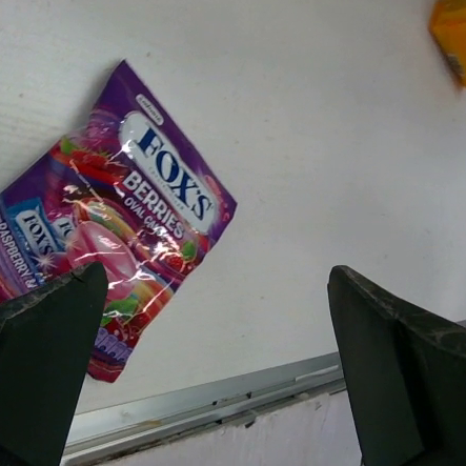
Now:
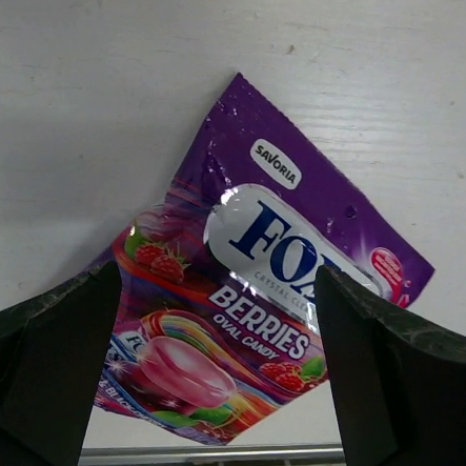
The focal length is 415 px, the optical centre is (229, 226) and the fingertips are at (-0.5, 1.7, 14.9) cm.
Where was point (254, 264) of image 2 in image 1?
[147, 161]
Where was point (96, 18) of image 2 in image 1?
[44, 11]
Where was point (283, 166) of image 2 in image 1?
[153, 111]
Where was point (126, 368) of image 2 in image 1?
[54, 262]
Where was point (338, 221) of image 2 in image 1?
[185, 152]
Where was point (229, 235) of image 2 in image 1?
[133, 138]
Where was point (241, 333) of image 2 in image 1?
[144, 213]
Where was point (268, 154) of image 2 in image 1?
[145, 102]
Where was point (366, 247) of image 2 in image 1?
[201, 172]
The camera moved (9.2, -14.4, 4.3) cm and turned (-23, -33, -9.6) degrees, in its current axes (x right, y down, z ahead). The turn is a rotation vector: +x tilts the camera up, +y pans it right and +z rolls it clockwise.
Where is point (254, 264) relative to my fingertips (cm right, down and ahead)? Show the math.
In image 1: (147, 161)
Lens distortion: small
Without the rotation = (147, 161) rotated by (23, 33, 9.6) degrees = (439, -43)
Shift in y = -43 - 264 = -307 px
Pixels from centre = -43 - 226 = -269 px
Depth = (focal length × move down - pixels from centre × move ahead) / shift = (415 × (-14.4) - (-269) × 4.3) / (-307) = (-5976 - (-1156.7)) / (-307) = -4819.3 / (-307) = 15.7 cm
Right of the camera = (x - centre x) × depth / focal length = (254 - 229) × 15.7 / 415 = 0.9 cm
Down from the camera = (y - centre y) × depth / focal length = (264 - 226) × 15.7 / 415 = 1.4 cm
From the fingertips = (right, down, depth) - fingertips = (0.9, 1.4, 15.7) - (-0.5, 1.7, 14.9) = (1.4, -0.3, 0.8) cm
Between the fingers? maybe
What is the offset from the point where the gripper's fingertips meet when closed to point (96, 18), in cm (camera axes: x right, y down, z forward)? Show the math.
In image 1: (44, 11)
Lens distortion: small
Without the rotation = (44, 11) rotated by (23, 33, 9.6) degrees = (343, -264)
Shift in y = -264 - 18 = -282 px
Pixels from centre = -264 - 226 = -490 px
Depth = (focal length × move down - pixels from centre × move ahead) / shift = (415 × (-14.4) - (-490) × 4.3) / (-282) = (-5976 - (-2107)) / (-282) = -3869 / (-282) = 13.7 cm
Right of the camera ≈ -4.5 cm
Down from the camera ≈ -7.0 cm
From the fingertips = (right, down, depth) - fingertips = (-4.5, -7.0, 13.7) - (-0.5, 1.7, 14.9) = (-4.0, -8.7, -1.2) cm
Between the fingers? no
